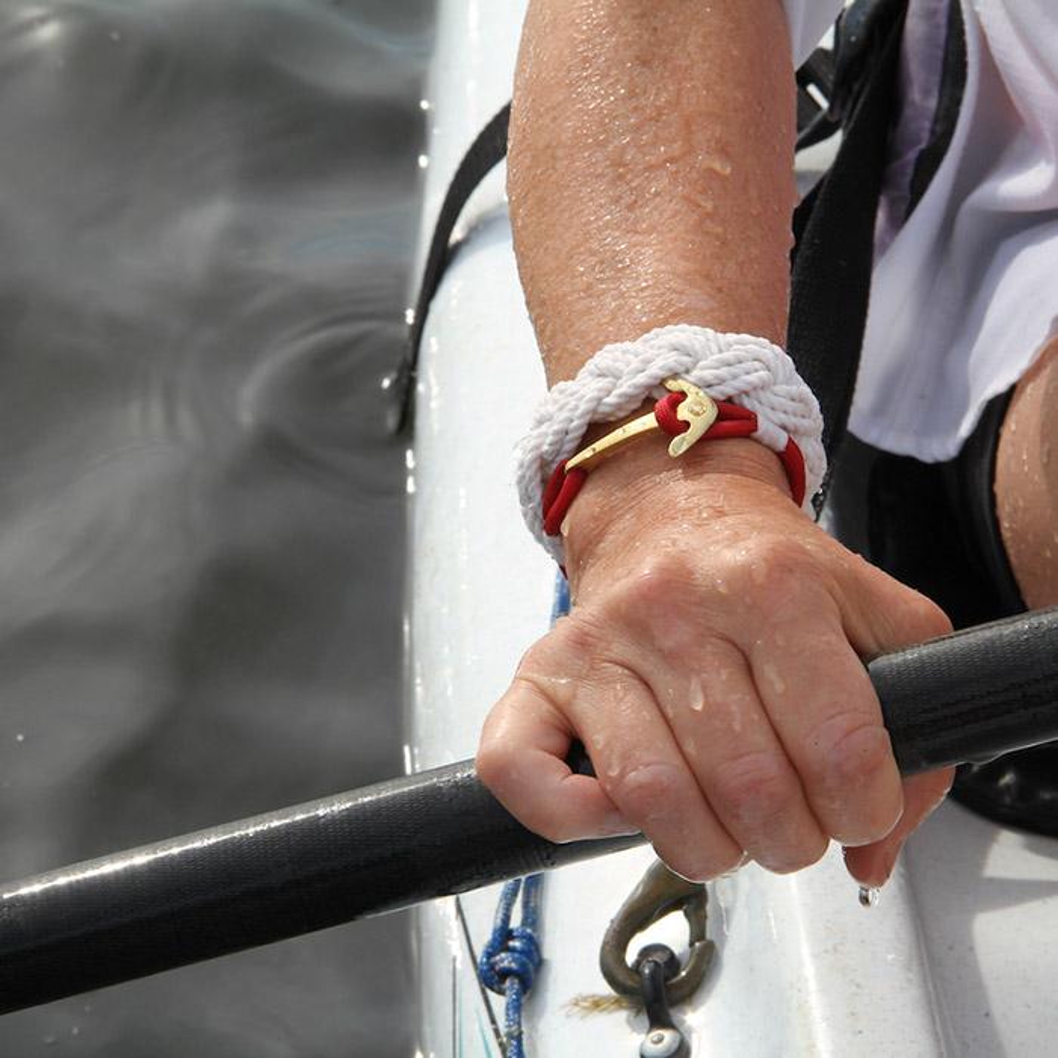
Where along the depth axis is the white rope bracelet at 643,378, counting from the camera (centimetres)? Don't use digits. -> sixty-one centimetres
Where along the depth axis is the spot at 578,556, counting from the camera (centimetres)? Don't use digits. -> sixty-three centimetres
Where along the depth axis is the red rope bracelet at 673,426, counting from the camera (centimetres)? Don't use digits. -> sixty-one centimetres
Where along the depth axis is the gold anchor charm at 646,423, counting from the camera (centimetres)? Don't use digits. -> sixty-one centimetres
